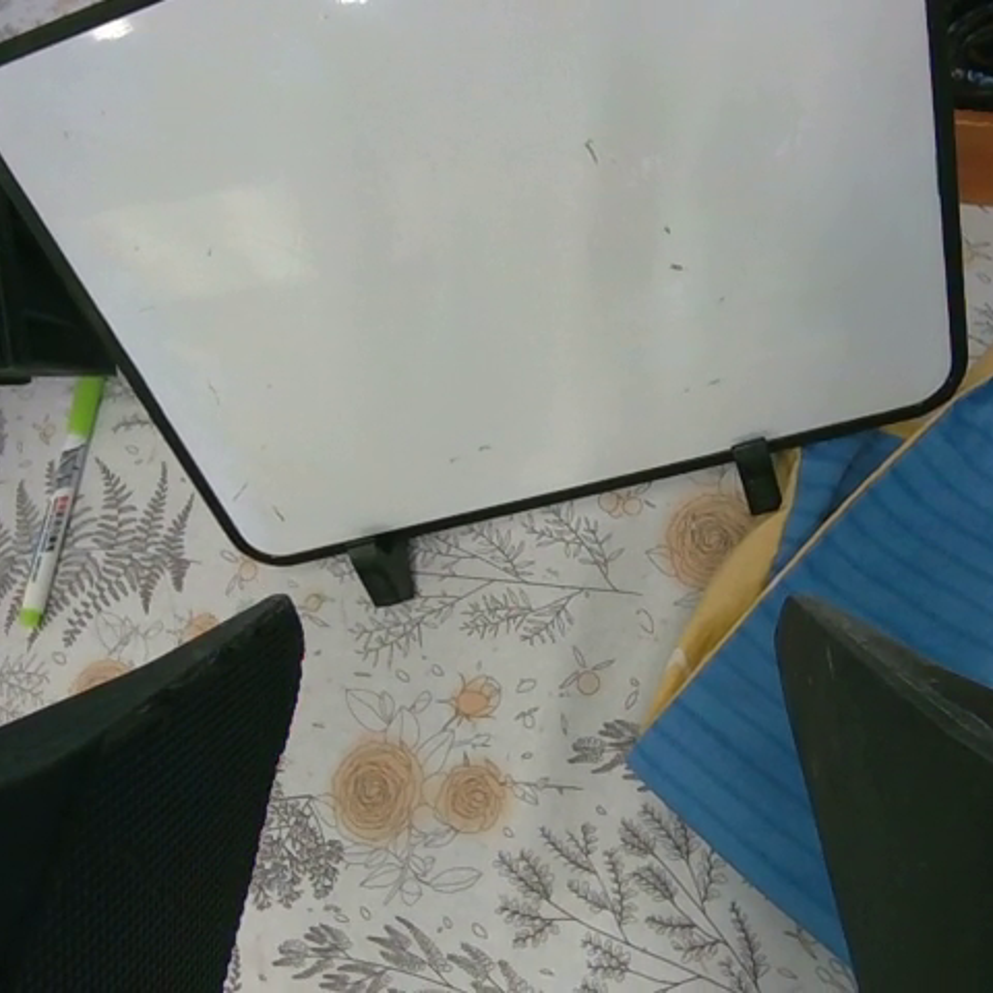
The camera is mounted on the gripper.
(1) Moving the green marker at pixel (71,464) away from the photo's centre by pushing: which side is the pusher on, right or left?
Solution: right
(2) If only the right half of the picture were blacked out, would the green marker at pixel (71,464) be mostly blacked out too?
Solution: no
